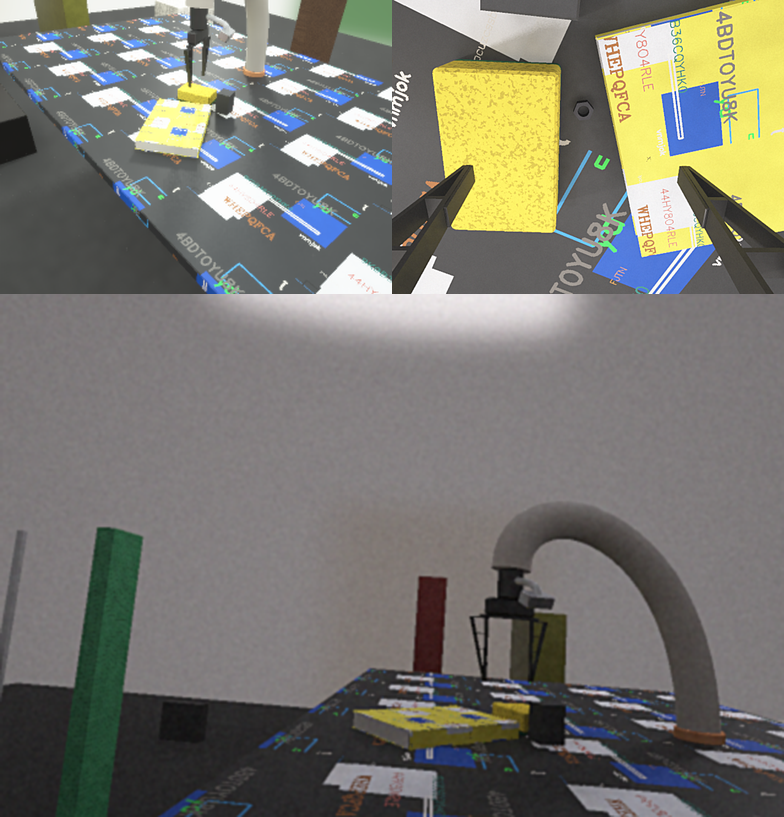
From the camera, how far is the nut seen at (583, 116) in millimeters? Return JSON.
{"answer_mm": 239}
the depth at the sponge seen at (502, 141) in millimeters? Return JSON.
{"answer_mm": 206}
Please give distance of the book seen at (725, 114) from the sponge seen at (502, 141). I need it in millimeters. Return JSON.
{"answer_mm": 145}
What's the camera's distance to the book seen at (725, 114) in millimeters? Return JSON.
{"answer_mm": 218}
How much distance separates the camera from the spot at pixel (711, 132) in millimeters? Return JSON.
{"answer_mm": 222}
What's the camera depth reading for the spot at pixel (574, 151) in millimeters? Return JSON.
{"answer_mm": 254}
Not the pixel distance, the real one: how far is the nut seen at (583, 116) from the spot at pixel (711, 132) in millimeters? Return JSON.
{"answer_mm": 88}
Calculate the distance from the spot at pixel (527, 193) to the spot at pixel (574, 151). I need it in millimeters. Return JSON.
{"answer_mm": 53}
